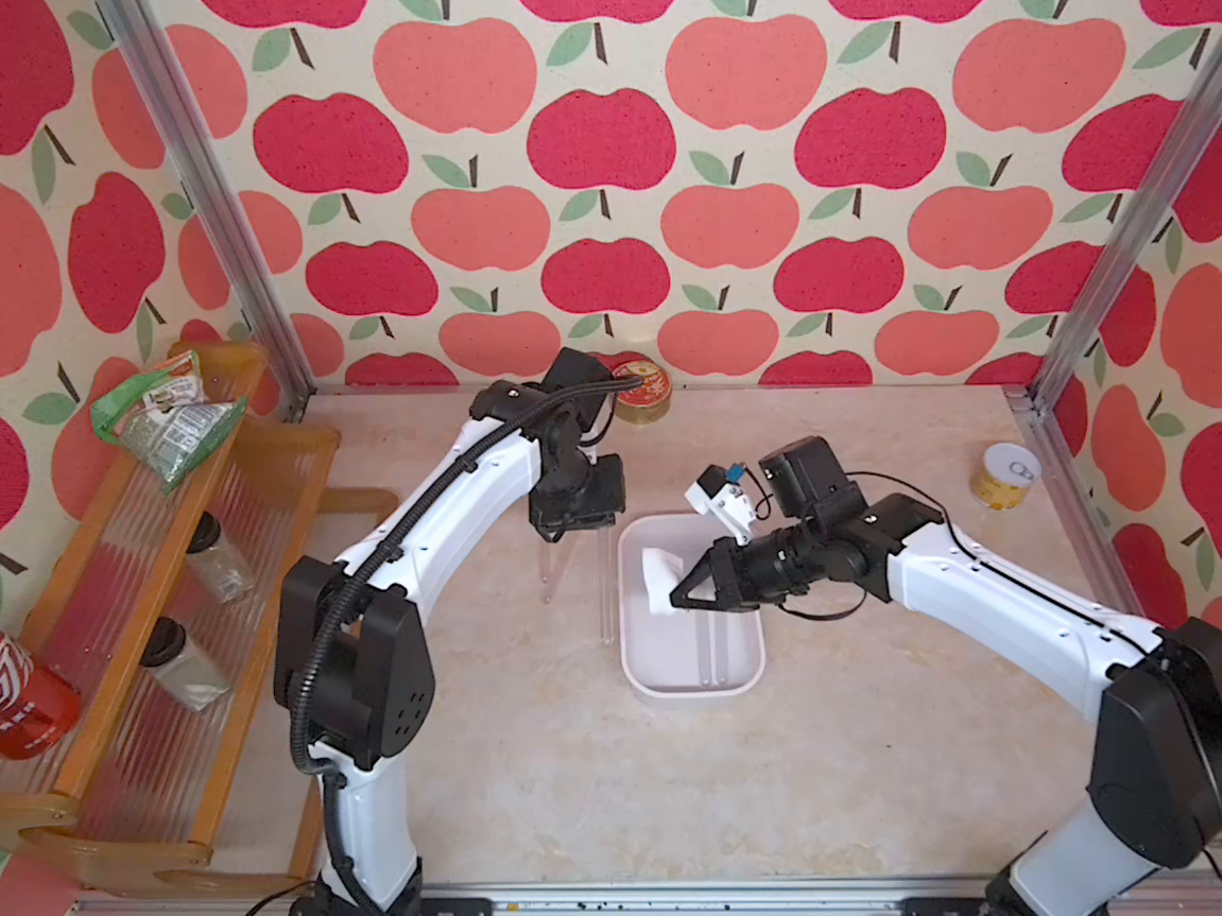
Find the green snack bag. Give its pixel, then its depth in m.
(164, 416), 0.743 m
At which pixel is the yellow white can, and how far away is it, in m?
(1007, 473), 1.057 m
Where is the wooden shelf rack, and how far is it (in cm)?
(136, 621), 65.6 cm
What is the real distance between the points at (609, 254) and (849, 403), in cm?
44.5
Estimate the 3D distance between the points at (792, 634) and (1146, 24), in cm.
79.6
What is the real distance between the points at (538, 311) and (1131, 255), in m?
0.82
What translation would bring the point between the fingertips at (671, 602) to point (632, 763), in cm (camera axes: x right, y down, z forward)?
-4.1, 19.2, 6.3
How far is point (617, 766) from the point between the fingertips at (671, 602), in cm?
21.1
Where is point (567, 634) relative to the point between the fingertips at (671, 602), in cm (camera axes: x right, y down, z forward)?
-12.1, 6.8, 16.0
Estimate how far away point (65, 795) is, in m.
0.56
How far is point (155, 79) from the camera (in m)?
0.86
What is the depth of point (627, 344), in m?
1.21
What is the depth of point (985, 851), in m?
0.81
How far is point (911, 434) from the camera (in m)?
1.17
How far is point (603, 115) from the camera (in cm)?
94.6
